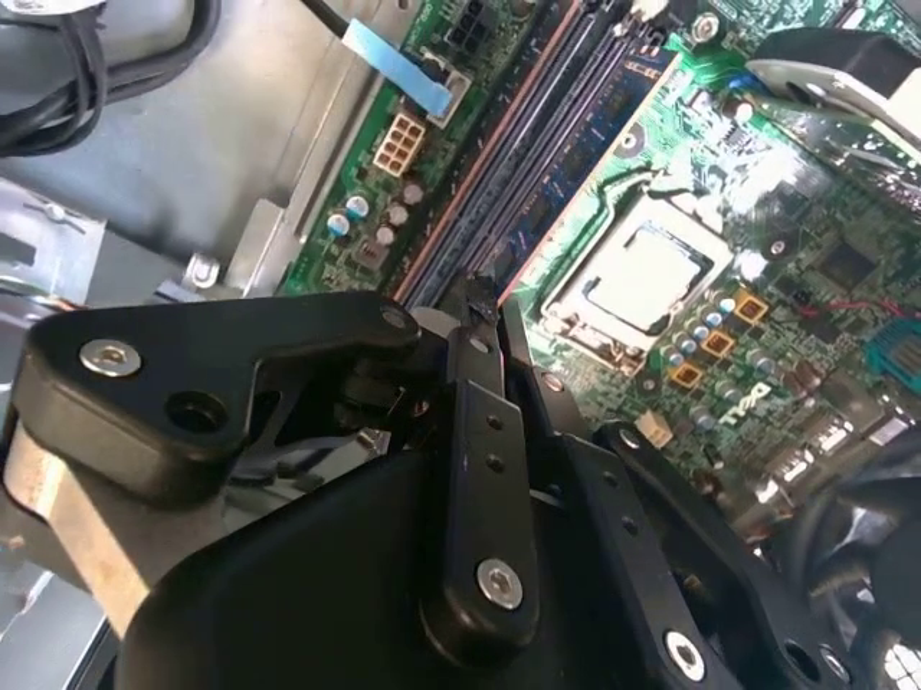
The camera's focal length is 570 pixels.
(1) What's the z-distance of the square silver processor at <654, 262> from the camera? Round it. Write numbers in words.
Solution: Eight inches
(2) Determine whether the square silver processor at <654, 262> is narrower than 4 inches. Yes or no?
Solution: Yes
